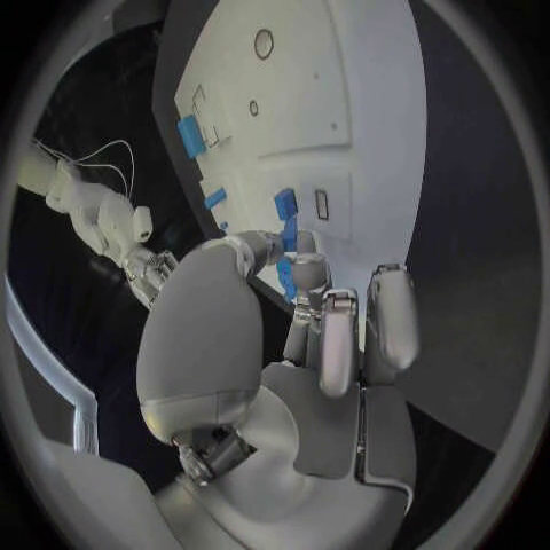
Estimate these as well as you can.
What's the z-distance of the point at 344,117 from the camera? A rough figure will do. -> 0.08 m
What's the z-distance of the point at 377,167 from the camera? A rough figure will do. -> 0.08 m
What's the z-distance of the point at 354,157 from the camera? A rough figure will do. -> 0.09 m
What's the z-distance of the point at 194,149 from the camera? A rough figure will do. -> 0.21 m
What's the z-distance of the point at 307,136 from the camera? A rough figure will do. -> 0.10 m
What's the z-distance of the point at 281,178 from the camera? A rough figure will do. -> 0.15 m
